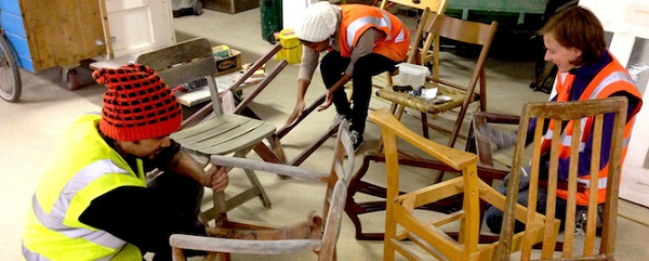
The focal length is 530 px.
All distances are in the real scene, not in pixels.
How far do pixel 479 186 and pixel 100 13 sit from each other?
307 centimetres

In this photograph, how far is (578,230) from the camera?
2.39 metres

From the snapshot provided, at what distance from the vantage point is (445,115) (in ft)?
12.3

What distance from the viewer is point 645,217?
2.64 metres

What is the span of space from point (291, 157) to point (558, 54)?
164 cm

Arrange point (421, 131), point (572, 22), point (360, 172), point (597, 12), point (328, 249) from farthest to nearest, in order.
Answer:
point (421, 131) → point (597, 12) → point (360, 172) → point (572, 22) → point (328, 249)

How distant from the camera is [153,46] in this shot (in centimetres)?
418

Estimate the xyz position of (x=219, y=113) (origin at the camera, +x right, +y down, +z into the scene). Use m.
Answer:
(-0.52, -0.09, 2.62)

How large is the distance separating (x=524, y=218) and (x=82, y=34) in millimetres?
3259

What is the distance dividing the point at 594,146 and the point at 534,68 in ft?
11.2

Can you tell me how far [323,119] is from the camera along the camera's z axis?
3.61 metres

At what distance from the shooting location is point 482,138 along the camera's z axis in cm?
216

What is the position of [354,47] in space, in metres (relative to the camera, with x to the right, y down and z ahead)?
(0.17, -0.46, 2.95)

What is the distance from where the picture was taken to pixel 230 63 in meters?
3.93

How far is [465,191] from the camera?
61.1 inches

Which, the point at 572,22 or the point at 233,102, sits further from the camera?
the point at 233,102

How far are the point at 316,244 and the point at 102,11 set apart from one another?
10.3 feet

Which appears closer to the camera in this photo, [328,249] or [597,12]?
[328,249]

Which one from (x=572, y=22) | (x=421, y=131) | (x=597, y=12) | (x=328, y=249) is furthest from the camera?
(x=421, y=131)

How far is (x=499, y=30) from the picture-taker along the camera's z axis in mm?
4887

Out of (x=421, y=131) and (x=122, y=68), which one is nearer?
(x=122, y=68)

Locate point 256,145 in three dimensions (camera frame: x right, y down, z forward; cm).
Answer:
(-33, 7, 259)

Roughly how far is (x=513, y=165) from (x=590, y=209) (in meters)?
0.33
